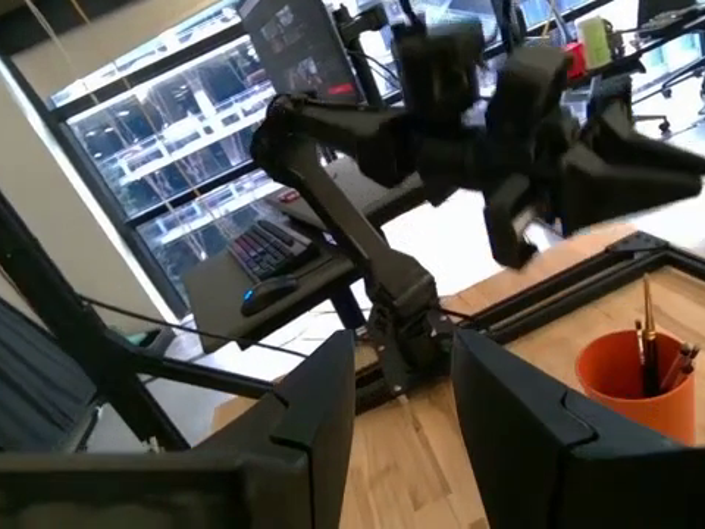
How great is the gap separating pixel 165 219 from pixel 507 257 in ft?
11.854

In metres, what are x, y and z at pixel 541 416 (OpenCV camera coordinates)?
(0.026, 0.021, 0.064)

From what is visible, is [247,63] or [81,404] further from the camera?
[247,63]

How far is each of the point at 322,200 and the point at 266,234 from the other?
2.373ft

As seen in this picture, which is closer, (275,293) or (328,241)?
(275,293)

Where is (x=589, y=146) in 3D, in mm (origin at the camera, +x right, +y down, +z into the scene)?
(166, -83, 327)

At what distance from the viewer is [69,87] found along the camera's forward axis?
3.164 m

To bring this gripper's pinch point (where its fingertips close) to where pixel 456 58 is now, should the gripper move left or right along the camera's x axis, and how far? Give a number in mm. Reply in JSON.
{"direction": "right", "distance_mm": 61}

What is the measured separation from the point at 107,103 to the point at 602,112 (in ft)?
11.801

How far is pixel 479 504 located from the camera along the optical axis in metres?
0.460

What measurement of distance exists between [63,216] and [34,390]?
1.167 meters

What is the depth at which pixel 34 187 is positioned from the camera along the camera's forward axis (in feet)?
10.281

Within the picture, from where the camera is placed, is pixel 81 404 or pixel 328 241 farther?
pixel 81 404

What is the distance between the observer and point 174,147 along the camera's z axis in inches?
135.27

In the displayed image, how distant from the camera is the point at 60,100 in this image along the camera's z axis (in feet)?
10.417

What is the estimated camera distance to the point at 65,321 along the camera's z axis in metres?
0.543

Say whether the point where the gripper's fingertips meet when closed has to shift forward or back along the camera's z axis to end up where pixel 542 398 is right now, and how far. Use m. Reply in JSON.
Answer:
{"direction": "back", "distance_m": 0.040}

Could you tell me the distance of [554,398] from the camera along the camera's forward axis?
69mm

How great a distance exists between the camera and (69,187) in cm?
318.5

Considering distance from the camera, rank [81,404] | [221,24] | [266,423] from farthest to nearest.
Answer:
[221,24] > [81,404] > [266,423]

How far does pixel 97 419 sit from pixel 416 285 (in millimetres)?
3071

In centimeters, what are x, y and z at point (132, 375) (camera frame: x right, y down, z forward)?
(-26.6, 13.4, 58.2)

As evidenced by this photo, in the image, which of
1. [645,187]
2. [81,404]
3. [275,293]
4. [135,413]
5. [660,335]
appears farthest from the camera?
[81,404]

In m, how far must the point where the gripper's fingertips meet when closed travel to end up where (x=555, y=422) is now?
0.049

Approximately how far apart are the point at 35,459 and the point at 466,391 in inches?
2.87

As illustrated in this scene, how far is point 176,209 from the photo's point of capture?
356.3 centimetres

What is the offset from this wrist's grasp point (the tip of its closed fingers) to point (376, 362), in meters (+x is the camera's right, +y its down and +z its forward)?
(0.023, 0.127, 0.604)
